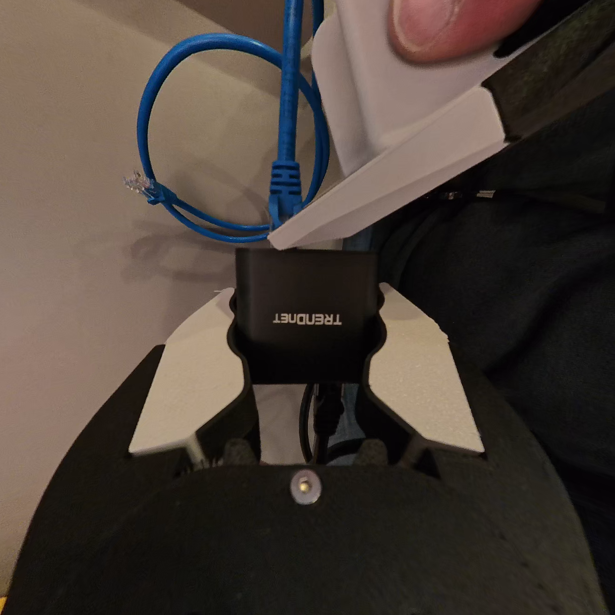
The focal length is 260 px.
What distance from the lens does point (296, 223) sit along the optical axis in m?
0.079

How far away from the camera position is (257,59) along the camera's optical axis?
0.251 meters

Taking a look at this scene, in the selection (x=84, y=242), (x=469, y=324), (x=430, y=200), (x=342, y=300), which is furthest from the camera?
(x=430, y=200)

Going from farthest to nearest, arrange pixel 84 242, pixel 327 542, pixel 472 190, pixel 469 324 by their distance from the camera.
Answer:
pixel 472 190
pixel 469 324
pixel 84 242
pixel 327 542

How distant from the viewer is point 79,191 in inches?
8.18

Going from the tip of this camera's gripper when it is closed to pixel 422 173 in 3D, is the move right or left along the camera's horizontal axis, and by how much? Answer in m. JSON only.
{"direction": "right", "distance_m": 0.029}

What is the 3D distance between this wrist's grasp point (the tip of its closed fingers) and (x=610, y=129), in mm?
284

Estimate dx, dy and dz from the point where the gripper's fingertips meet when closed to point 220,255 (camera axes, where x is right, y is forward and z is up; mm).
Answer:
(-90, 122, 43)

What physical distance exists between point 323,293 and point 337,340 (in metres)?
0.019

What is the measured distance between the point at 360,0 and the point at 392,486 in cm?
10.5

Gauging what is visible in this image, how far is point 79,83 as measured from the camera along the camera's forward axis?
19.7 cm

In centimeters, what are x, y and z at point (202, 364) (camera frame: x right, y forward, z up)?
(-3.3, 8.0, -1.8)

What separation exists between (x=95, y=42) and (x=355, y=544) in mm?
334

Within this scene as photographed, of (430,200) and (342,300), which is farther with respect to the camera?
(430,200)

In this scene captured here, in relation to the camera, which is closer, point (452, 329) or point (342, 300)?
point (342, 300)

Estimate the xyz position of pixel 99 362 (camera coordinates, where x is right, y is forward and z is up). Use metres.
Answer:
(-0.188, 0.233, -0.049)

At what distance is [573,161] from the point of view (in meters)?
0.226

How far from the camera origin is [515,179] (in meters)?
0.264

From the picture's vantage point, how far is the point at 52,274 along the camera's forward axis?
0.208 meters

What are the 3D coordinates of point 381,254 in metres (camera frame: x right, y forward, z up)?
(0.101, 0.352, 0.072)

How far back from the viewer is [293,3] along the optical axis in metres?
0.089

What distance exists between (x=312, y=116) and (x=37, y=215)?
0.883ft

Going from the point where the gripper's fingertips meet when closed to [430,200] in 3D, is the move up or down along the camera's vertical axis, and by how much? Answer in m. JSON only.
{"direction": "up", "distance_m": 0.129}

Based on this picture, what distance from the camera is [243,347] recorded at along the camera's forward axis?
9.6 cm

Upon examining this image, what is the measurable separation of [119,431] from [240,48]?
178 millimetres

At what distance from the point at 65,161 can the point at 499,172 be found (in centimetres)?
40.6

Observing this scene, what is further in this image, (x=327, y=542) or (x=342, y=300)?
(x=342, y=300)
